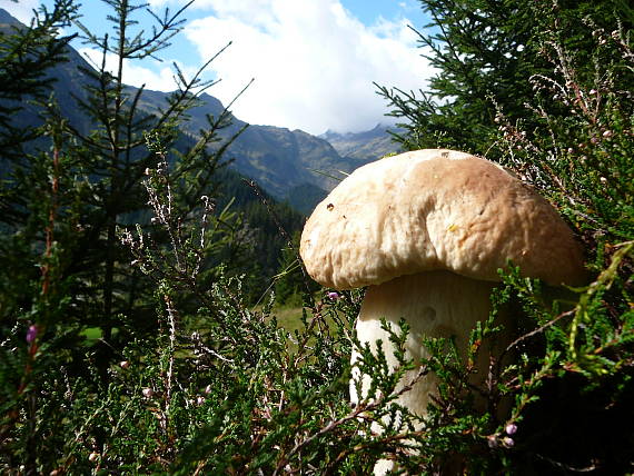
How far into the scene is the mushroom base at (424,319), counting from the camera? The depth is 24 centimetres.
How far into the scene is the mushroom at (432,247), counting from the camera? 23 centimetres, roughly.
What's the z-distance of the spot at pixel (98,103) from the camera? I'd say 26 centimetres.
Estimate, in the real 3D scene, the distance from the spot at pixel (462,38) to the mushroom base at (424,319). It comes to 16 centimetres.
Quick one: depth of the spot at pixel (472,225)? 23 centimetres.
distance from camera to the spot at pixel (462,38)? It's 27 centimetres away.
